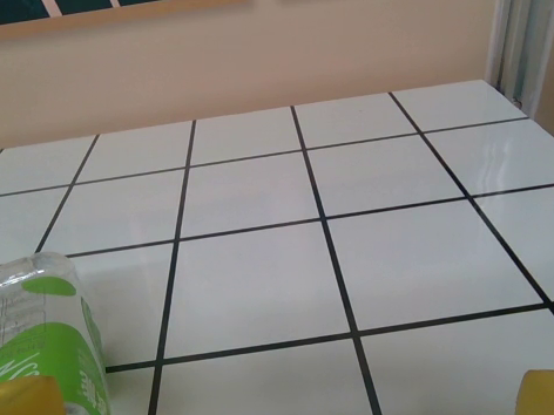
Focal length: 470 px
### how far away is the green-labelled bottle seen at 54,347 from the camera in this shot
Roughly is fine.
Approx. 17 centimeters.

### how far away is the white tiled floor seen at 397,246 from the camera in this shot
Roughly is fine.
Approx. 28 centimeters.

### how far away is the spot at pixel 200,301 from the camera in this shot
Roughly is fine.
Approx. 26 centimeters.

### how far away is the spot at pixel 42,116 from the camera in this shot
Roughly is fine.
Approx. 47 centimeters.

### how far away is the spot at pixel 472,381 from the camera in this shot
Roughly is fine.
Approx. 20 centimeters.

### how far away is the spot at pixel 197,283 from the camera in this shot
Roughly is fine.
Approx. 27 centimeters.

